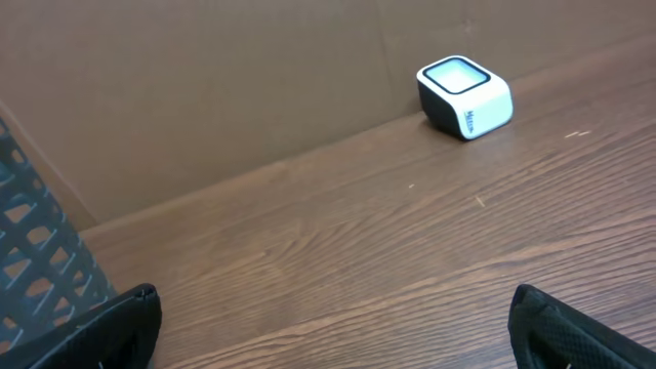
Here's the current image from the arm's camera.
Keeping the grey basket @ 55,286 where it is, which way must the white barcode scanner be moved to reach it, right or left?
left
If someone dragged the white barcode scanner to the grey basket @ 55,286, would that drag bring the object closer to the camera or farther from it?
closer
